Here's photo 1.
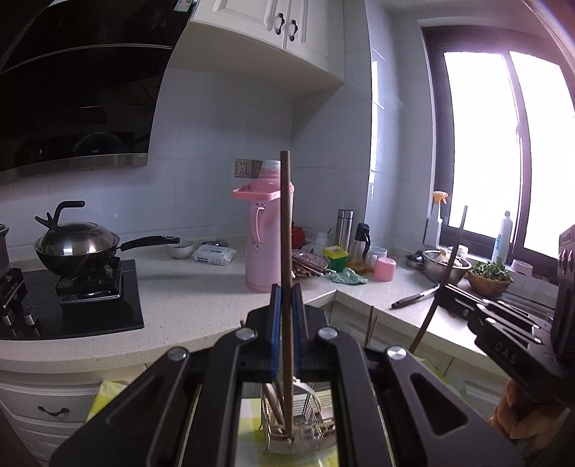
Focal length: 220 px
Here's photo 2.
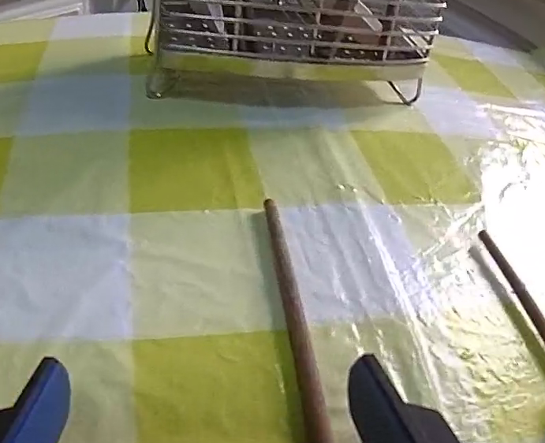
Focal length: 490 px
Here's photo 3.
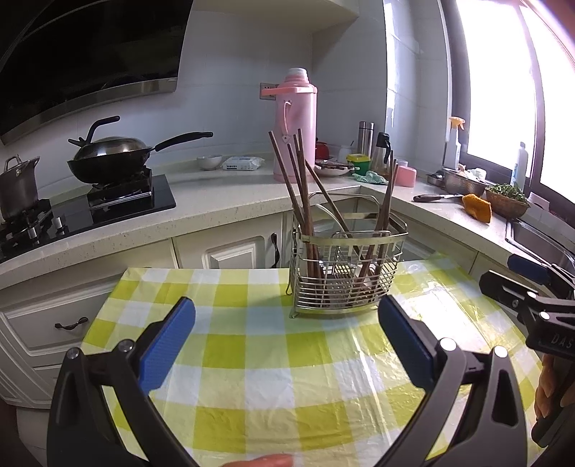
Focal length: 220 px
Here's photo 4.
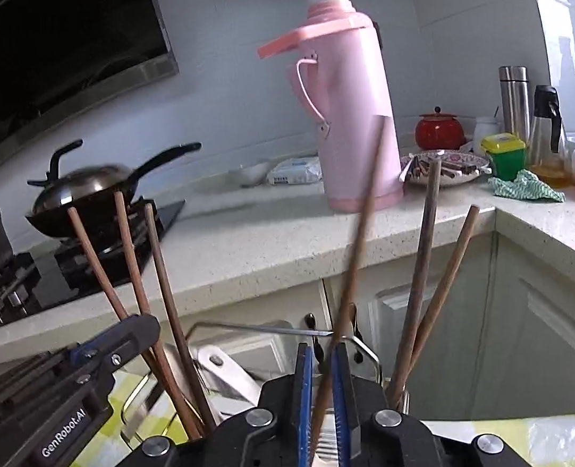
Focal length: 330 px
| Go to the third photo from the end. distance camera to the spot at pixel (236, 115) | 0.251 meters |
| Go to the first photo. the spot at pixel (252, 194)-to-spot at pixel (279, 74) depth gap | 0.310 meters |
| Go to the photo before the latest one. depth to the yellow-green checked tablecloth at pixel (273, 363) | 0.257 meters |
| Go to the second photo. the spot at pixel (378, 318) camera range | 0.172 meters |
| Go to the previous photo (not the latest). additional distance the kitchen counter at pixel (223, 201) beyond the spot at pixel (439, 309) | 0.183 meters |
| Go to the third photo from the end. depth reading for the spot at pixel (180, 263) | 0.175 meters |
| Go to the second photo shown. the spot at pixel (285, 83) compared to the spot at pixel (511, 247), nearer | The spot at pixel (511, 247) |
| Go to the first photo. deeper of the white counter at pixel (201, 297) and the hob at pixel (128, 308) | The white counter |
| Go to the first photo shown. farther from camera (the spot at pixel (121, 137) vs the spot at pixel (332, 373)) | The spot at pixel (121, 137) |
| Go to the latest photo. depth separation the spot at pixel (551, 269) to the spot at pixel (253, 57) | 0.520 meters |
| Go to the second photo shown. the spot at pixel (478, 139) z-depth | 0.281 meters |
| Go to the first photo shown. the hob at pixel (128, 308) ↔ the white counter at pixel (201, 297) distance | 0.211 meters |
